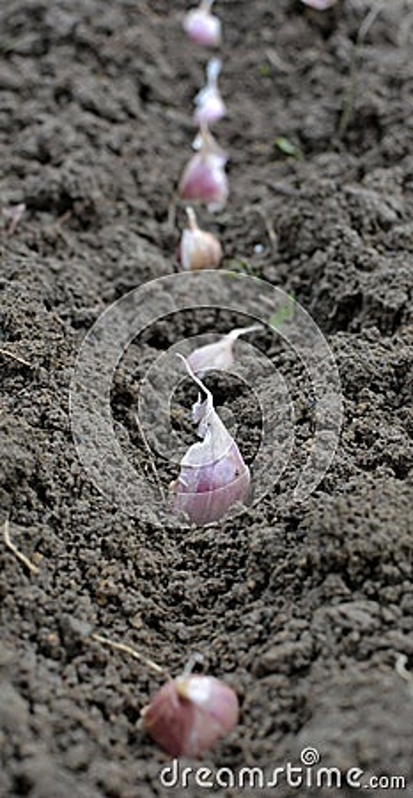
<question>Say the depth of the planted garlic clove at <210, 467>.
[a] 69 centimetres
[b] 44 centimetres</question>
<answer>[b]</answer>
<question>When you look at this picture and think about how far things are from the camera, which would you say is nearer, the point at <54, 598> or the point at <373, 307>?
[a] the point at <373, 307>
[b] the point at <54, 598></question>
<answer>[b]</answer>
<question>Could you check if the point at <218, 580> is closer to the camera than 20 centimetres?
[a] No
[b] Yes</question>
<answer>[a]</answer>
